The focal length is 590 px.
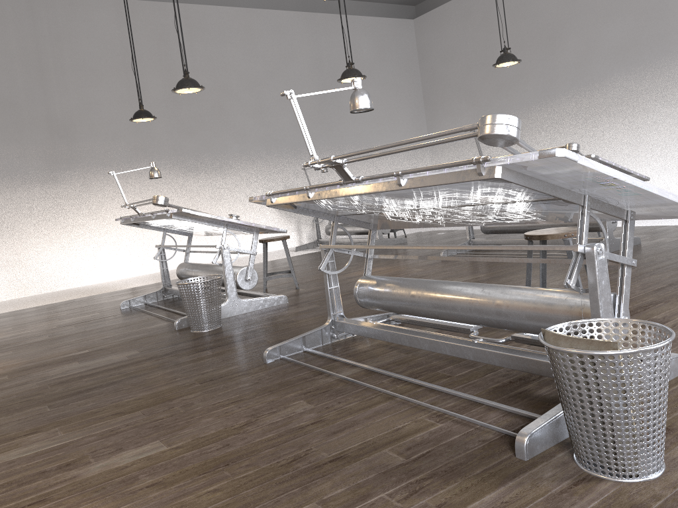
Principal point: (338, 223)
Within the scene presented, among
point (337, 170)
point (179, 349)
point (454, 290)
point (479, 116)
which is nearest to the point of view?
point (337, 170)

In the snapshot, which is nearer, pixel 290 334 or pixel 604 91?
pixel 290 334

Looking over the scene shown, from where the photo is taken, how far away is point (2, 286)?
323 inches

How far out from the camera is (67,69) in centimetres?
877

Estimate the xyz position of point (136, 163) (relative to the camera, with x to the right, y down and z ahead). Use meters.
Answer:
(-3.21, -0.96, 9.27)

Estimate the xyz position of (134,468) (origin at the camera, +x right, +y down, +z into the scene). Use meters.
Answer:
(-0.72, 0.87, 2.07)

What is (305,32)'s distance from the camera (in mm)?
11087

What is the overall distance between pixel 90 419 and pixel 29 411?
1.57ft

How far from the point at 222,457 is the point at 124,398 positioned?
106 centimetres

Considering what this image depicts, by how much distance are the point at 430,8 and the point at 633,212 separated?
11.8m

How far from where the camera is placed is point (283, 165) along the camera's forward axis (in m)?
10.7

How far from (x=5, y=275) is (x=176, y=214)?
509 cm

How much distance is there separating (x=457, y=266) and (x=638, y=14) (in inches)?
221

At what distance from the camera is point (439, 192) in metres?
2.37

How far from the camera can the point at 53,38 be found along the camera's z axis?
28.5ft

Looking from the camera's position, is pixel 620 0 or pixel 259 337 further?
pixel 620 0

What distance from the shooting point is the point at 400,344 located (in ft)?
10.5

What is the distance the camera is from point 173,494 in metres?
1.83

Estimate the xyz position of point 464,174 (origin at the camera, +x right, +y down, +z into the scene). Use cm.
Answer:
(42, -16, 195)

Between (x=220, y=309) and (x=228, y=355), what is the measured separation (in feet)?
2.96

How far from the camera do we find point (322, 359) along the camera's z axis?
3.12 meters

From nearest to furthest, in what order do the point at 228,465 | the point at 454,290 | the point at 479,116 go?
1. the point at 228,465
2. the point at 454,290
3. the point at 479,116

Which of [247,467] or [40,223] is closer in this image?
[247,467]
